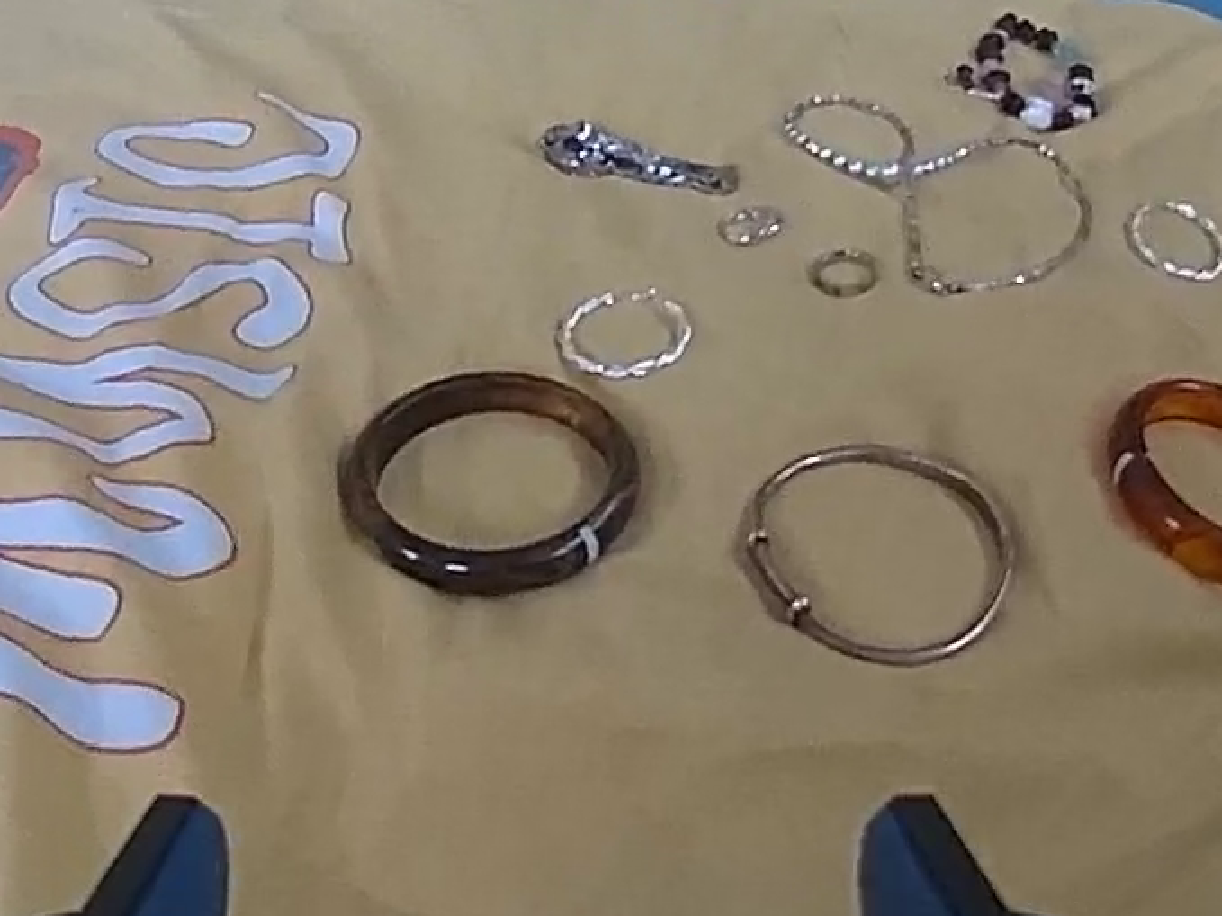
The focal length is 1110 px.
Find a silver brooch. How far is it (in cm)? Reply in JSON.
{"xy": [628, 155], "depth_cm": 38.7}
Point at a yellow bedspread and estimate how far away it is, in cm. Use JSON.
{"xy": [562, 778], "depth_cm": 23.3}
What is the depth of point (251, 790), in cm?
23.2
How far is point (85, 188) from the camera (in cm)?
38.9
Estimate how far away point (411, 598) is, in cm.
26.5
